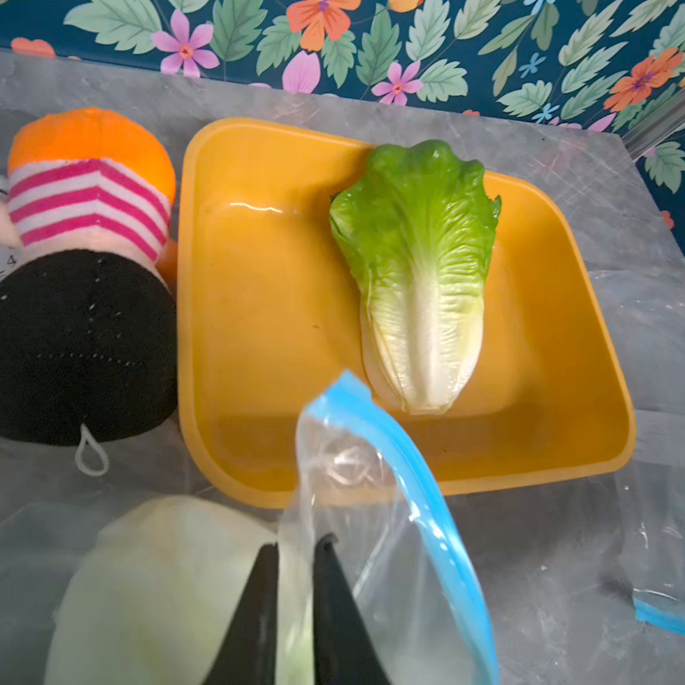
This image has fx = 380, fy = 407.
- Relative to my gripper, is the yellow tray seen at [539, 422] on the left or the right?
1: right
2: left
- 1
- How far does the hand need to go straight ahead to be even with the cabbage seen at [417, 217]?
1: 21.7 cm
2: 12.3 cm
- 1
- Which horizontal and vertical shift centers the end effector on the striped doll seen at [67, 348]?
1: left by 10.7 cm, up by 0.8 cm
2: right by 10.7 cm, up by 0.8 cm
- 1
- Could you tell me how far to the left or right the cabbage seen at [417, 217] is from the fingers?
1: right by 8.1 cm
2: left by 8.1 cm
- 1
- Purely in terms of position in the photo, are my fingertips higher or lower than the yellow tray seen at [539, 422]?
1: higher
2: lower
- 2
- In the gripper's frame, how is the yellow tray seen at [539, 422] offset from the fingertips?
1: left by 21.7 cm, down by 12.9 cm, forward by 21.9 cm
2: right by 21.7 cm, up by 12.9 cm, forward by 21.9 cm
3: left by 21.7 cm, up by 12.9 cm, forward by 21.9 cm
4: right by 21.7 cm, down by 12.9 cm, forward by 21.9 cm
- 4
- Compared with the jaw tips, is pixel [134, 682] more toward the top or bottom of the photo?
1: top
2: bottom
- 2
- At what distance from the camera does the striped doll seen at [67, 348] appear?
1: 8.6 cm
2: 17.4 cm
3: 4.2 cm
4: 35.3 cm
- 2
